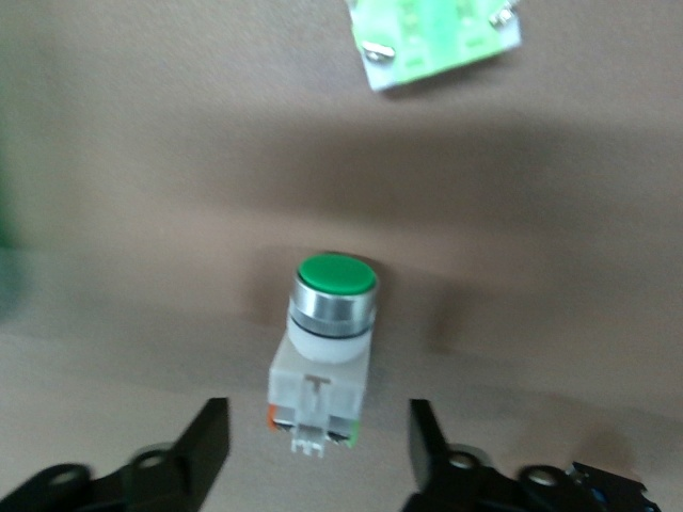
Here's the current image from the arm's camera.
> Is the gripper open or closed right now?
It's open
> How far does the white-silver green button seen at (326, 341) sit from the point at (338, 460)? (in mm) Tell me briefly.
The distance is about 93 millimetres.
> How far away does the white-silver green button seen at (326, 341) sit from the point where this was shot? (in mm) Tell me briefly.
It's 128 millimetres away.
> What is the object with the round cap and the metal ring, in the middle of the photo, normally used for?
Switching electrical equipment by pressing
> How far does the camera sit from the point at (62, 97)? (in mm) Tell me briefly.
Close to 134 millimetres.
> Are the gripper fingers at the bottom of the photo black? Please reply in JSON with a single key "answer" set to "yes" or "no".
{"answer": "yes"}
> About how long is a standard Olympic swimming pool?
50 metres
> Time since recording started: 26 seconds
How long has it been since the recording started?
It has been 26 seconds since the recording started.
